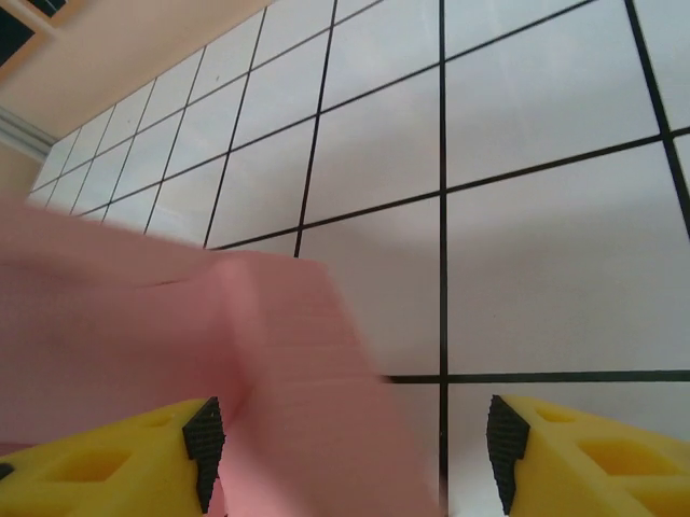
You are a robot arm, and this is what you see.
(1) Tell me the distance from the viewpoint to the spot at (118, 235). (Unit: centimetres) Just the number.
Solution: 16.9
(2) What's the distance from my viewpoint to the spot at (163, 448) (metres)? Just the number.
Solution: 0.068
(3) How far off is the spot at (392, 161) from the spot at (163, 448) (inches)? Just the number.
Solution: 8.8
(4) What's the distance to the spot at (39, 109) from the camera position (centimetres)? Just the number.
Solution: 70.5
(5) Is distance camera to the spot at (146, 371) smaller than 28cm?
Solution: Yes
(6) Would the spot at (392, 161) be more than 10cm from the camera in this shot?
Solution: Yes
